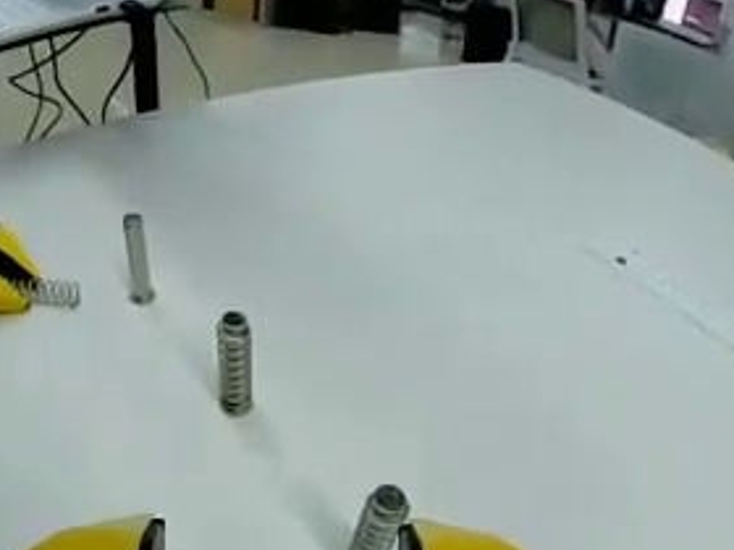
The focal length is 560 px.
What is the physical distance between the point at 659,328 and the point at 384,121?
40.3 centimetres

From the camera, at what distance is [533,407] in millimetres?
302

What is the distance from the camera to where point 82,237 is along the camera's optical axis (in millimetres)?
377

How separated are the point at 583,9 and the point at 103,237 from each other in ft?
6.952

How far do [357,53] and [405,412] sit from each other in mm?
4390

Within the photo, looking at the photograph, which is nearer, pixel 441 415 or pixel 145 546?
pixel 145 546

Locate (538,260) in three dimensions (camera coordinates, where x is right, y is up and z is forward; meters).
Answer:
(0.140, 0.012, 0.436)

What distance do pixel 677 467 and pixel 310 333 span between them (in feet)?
0.778

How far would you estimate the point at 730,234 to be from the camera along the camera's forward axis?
56.0cm

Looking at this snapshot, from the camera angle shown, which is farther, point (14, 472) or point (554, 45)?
point (554, 45)

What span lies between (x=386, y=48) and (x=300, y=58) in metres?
0.995

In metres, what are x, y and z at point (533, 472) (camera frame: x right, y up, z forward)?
(0.088, -0.099, 0.264)

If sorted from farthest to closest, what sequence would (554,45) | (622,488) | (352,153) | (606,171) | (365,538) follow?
(554,45), (606,171), (352,153), (622,488), (365,538)

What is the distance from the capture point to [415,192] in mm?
502

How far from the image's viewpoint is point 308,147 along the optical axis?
557 mm

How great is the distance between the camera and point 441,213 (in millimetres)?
476

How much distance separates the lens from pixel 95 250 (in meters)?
0.365

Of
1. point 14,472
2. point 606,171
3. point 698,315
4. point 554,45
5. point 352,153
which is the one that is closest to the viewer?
point 14,472

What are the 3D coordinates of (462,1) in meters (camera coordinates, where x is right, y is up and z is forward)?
(1.035, 2.688, 5.002)

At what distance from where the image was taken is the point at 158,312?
320 mm

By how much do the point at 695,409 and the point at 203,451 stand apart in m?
0.307

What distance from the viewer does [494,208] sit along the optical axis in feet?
1.639
